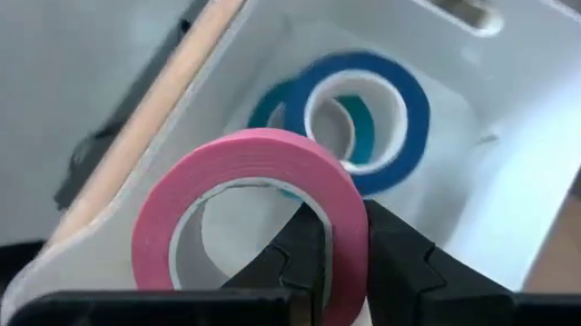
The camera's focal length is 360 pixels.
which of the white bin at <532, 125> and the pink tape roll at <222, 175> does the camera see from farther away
The white bin
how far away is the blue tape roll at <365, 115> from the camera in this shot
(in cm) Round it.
Around 15 cm
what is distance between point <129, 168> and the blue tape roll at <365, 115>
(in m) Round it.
Around 0.13 m
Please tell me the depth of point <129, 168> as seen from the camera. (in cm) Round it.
Around 19 cm
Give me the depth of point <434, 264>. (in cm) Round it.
Around 7 cm
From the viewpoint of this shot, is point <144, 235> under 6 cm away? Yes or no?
No
